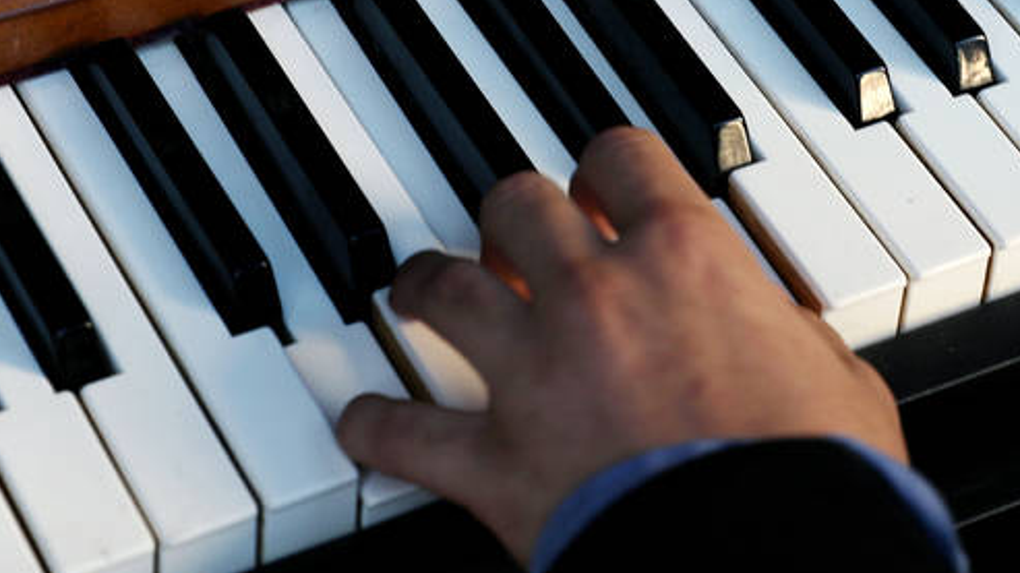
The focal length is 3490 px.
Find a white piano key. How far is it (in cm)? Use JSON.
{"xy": [203, 338], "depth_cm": 83.3}
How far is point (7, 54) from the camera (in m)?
0.885
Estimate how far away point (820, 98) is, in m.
0.903
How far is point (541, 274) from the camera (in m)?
0.823
